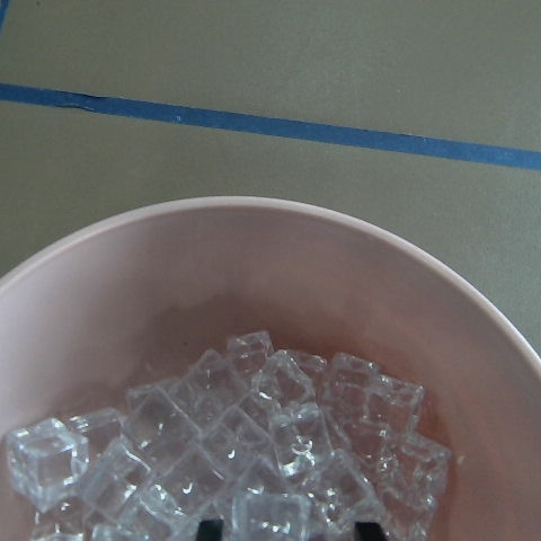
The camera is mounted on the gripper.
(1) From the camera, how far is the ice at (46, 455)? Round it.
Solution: 0.19 m
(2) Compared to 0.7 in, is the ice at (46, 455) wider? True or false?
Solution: true
